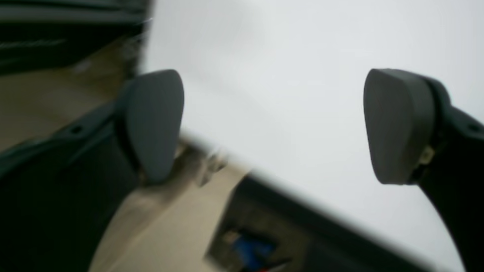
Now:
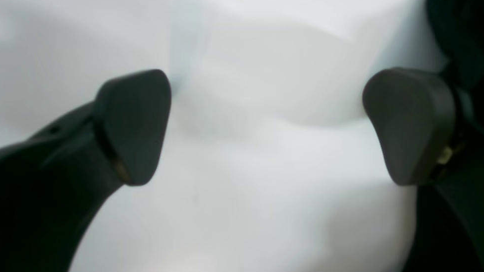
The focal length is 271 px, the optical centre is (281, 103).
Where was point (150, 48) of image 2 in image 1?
out of view
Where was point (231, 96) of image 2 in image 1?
[468, 4]
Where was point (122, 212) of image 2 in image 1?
[343, 93]
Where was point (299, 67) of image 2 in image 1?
out of view
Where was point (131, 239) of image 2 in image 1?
[340, 119]
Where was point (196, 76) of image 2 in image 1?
out of view
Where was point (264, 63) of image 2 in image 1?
out of view
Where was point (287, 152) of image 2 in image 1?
out of view
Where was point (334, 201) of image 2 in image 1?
out of view
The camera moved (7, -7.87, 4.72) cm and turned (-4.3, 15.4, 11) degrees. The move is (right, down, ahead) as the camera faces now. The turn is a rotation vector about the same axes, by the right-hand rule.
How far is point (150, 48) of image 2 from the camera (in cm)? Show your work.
Same point in image 1: out of view, so can't triangulate
Depth ≈ 11.2 cm
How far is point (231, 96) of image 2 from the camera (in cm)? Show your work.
Same point in image 1: (468, 4)
Lens distortion: small
Corrected for the turn = (468, 4) rotated by (4.3, -15.4, -11) degrees = (359, -30)
Disparity in x = 359 − 231 = 128 px
Pixels from centre = 359 − 281 = 78 px
Depth = (focal length × move right − pixels from centre × move ahead) ÷ disparity = (271 × 7 − 78 × 4.72) ÷ 128 = (1897 − 368.16) ÷ 128 = 1528.84 ÷ 128 = 11.9 cm
